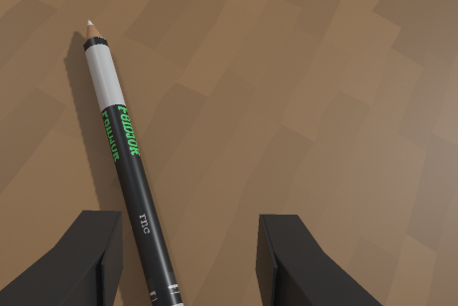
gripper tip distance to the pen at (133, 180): 0.054 m
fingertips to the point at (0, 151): Left: 0.068 m, up: 0.002 m and forward: 0.059 m
